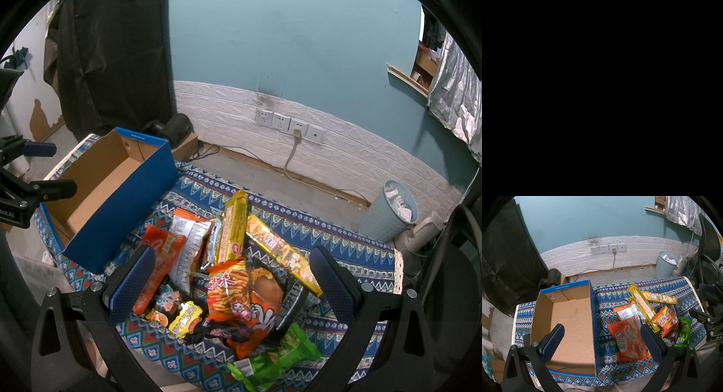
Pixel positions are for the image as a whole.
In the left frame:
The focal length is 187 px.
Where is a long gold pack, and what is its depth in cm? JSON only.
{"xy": [233, 226], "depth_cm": 32.8}
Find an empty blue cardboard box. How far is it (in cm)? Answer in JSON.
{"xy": [120, 193], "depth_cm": 29.1}
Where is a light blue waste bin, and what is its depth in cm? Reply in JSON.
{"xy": [391, 208], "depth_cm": 53.7}
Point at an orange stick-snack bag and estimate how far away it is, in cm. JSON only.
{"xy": [229, 289], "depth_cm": 21.4}
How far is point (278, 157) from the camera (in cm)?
96.2
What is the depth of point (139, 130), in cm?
85.7
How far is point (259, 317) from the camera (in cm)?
21.5
